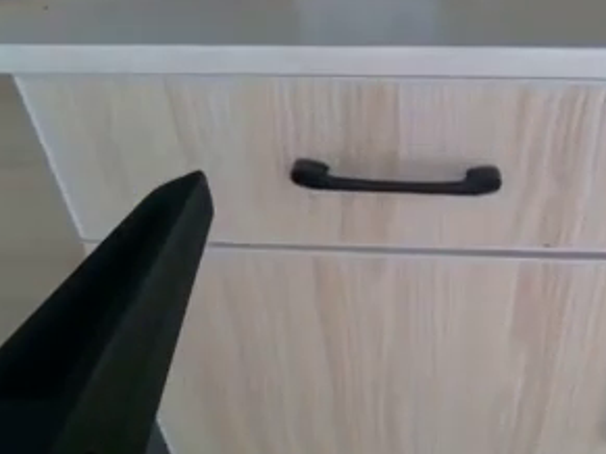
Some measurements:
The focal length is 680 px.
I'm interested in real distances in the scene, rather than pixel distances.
Tell me how far it is between the spot at (357, 159) and the spot at (390, 207). Roughly is fine. Don't use digits. -> four centimetres
Looking at this photo, what's the depth of the spot at (357, 159)? Roughly is fine. Don't use digits. -> forty-three centimetres
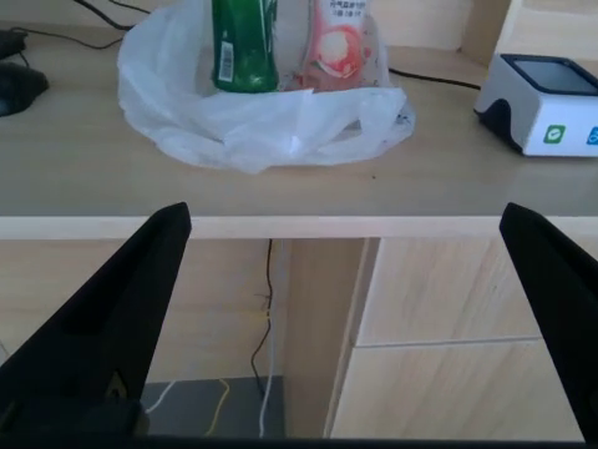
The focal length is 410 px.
Tell me how far it is between the spot at (383, 272) and the spot at (51, 79). Roughly is fine. Don't use digits. -> forty-one centimetres
Looking at this photo, what's the depth of the spot at (196, 126)? Roughly is fine. Don't use digits. -> twenty-nine centimetres
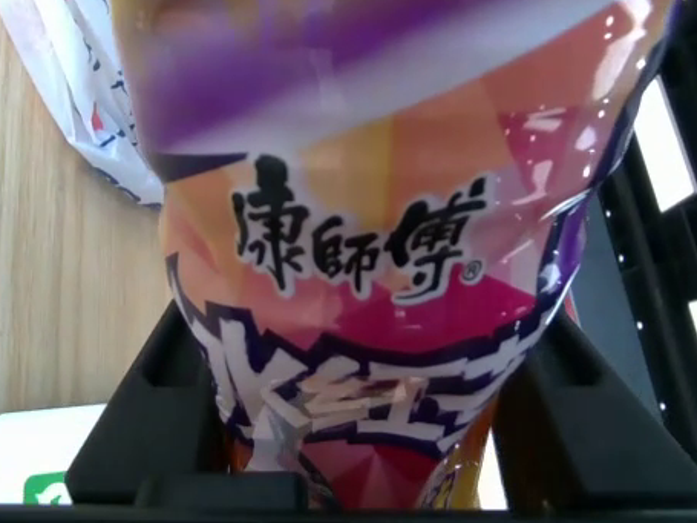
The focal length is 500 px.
Tell me how far it is between the spot at (94, 19) and the spot at (611, 393). Roughly is fine. Don't use digits. -> twenty centimetres
Looking at this photo, what's the depth of the spot at (440, 309)? Roughly is fine. Don't use digits. -> six centimetres
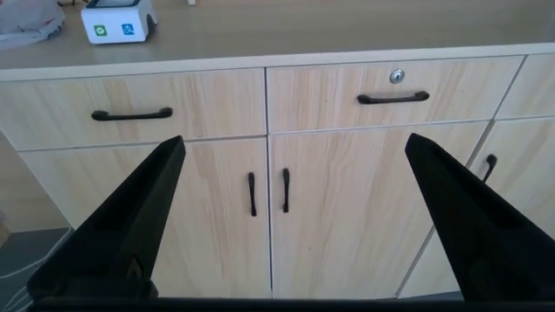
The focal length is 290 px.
Tell me how far it is between the spot at (145, 12) and the spot at (280, 45). Roughly is fine. Don't use digits. -> twenty-five centimetres
Looking at this photo, what's the depth of the spot at (49, 218)? Roughly is fine. Don't use digits. -> one hundred thirty-two centimetres
